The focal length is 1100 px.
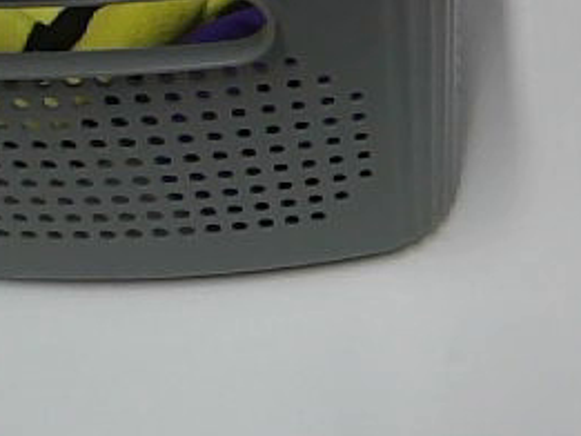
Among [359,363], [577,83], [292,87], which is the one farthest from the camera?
[577,83]

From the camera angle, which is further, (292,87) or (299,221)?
(299,221)

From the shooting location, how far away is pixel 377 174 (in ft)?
1.30

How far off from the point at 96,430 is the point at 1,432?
3.5cm

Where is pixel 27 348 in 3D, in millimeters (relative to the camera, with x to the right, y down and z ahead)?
(-100, 50, 439)

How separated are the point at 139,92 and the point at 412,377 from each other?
0.468 feet

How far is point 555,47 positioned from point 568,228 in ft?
0.36

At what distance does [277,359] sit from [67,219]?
9.3cm

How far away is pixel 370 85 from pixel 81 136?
99 millimetres

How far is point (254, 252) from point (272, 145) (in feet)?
0.20

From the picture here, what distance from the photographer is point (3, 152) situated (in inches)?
15.37

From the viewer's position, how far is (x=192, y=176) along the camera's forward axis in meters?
0.40

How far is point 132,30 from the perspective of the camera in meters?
0.41

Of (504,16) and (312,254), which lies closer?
(312,254)

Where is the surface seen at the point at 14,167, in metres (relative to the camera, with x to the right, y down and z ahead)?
(-0.095, -0.017, 0.398)

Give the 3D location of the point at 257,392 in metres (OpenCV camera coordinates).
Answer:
(-0.012, 0.065, 0.411)

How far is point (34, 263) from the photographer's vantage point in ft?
1.46

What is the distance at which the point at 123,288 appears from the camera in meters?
0.45

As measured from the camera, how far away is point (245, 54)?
0.35 m

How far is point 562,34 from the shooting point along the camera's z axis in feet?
1.68

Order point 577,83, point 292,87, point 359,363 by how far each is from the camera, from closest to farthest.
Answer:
point 292,87
point 359,363
point 577,83

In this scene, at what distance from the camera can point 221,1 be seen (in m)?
0.40

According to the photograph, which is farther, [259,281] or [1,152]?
[259,281]
